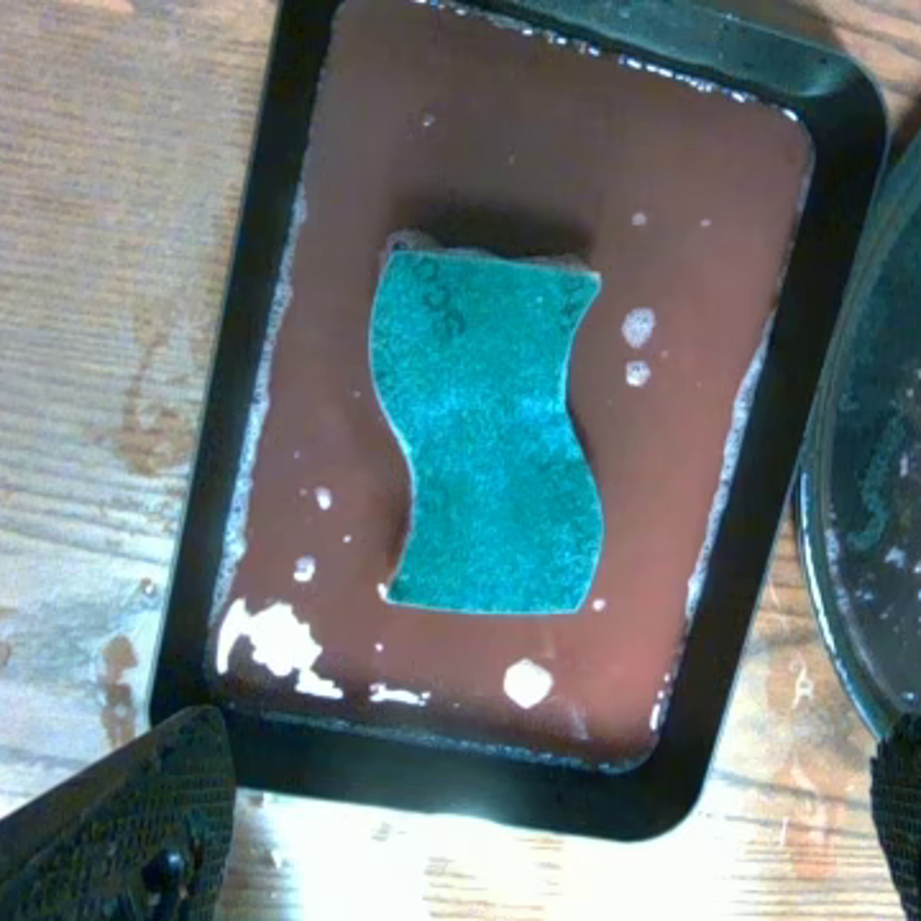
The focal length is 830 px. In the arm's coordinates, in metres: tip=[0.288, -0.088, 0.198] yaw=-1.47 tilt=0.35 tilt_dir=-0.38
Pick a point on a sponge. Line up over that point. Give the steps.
Sponge: at (495, 420)
Going straight down, the gripper lands at: (459, 485)
Gap right in the image: about 0.011 m
Gap up in the image: about 0.022 m
Image right, in the arm's axes = (cos(yaw), sin(yaw)) = (cos(-1.47), sin(-1.47)) = (0.101, -0.995)
Image up, in the arm's axes = (-sin(yaw), cos(yaw)) = (0.995, 0.101)
Move = gap right * image right + gap up * image up = 0.011 * (0.101, -0.995) + 0.022 * (0.995, 0.101) = (0.023, -0.009) m
Target = tip + move = (0.288, -0.088) + (0.023, -0.009) = (0.311, -0.097) m
Length of the move = sqrt(0.023^2 + (-0.009)^2) = 0.025 m
Already lined up (within 0.02 m)? 0.025 >= 0.02, so no
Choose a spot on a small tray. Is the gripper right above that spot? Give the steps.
Small tray: at (257, 461)
Going straight down, the gripper lands at: (459, 485)
Gap right in the image: about -0.068 m
Gap up in the image: about 0.006 m
Image right, in the arm's axes = (cos(yaw), sin(yaw)) = (cos(-1.47), sin(-1.47)) = (0.101, -0.995)
Image up, in the arm's axes = (-sin(yaw), cos(yaw)) = (0.995, 0.101)
Move = gap right * image right + gap up * image up = -0.068 * (0.101, -0.995) + 0.006 * (0.995, 0.101) = (-0.001, 0.068) m
Target = tip + move = (0.288, -0.088) + (-0.001, 0.068) = (0.287, -0.020) m
Length of the move = sqrt((-0.001)^2 + 0.068^2) = 0.068 m
Lined up (within 0.02 m)? 0.068 >= 0.02, so no
